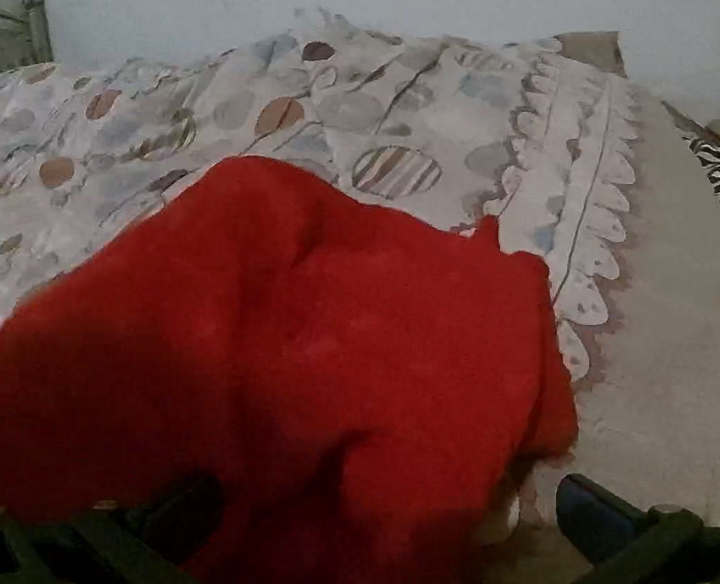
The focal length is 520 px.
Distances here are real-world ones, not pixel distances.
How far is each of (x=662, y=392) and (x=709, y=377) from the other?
43 millimetres

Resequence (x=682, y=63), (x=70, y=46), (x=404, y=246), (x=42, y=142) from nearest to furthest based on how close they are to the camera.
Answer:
(x=404, y=246)
(x=42, y=142)
(x=682, y=63)
(x=70, y=46)

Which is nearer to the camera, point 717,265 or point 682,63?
point 717,265

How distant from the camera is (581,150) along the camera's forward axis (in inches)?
17.47

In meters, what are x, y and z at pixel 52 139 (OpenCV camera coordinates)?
(-0.444, -0.231, 0.635)

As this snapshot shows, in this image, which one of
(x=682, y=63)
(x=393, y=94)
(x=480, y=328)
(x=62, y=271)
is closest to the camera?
(x=480, y=328)

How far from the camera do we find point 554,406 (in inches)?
7.45

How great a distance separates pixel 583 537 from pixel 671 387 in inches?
6.33

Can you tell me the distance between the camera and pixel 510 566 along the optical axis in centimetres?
15.0

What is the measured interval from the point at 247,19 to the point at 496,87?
117.4 centimetres

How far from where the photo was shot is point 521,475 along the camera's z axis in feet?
0.601

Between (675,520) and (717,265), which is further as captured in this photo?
(717,265)

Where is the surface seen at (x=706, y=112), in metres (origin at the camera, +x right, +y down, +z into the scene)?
(0.920, -0.522, 1.120)

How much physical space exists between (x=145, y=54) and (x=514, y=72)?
58.04 inches

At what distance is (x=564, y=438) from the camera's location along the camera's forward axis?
0.187m

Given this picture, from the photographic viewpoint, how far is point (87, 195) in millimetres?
519

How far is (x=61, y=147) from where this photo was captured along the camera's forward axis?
607 mm

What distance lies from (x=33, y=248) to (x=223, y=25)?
1272mm

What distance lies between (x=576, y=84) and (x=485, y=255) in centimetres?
45.4

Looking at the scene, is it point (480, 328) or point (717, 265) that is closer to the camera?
point (480, 328)

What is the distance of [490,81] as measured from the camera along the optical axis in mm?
556

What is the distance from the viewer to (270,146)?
0.497 m

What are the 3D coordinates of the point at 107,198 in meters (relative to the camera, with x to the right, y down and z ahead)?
(-0.269, -0.105, 0.502)
